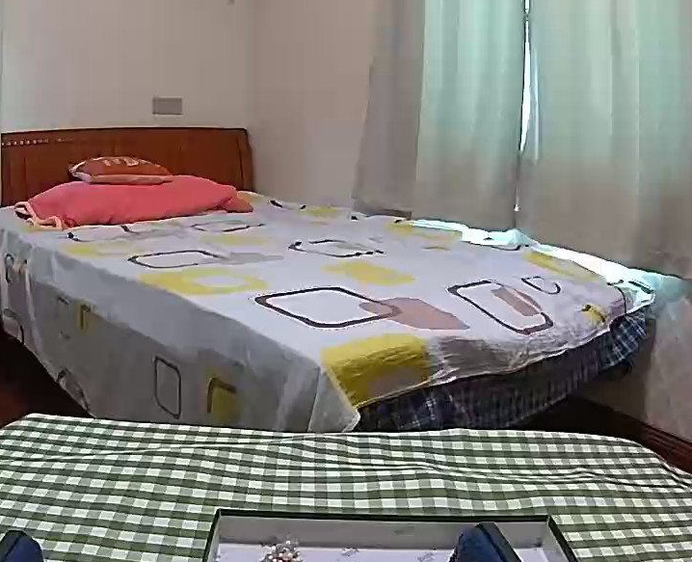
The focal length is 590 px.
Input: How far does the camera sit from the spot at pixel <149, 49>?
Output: ~2.75 meters
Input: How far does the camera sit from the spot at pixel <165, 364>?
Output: ~1.09 meters
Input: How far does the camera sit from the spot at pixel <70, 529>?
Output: ~0.49 meters
